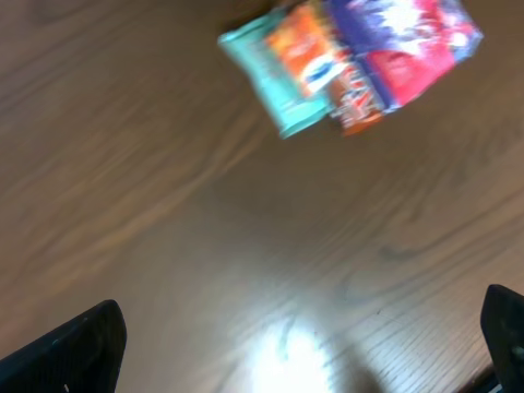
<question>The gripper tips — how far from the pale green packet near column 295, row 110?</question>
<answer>0.320 meters.</answer>
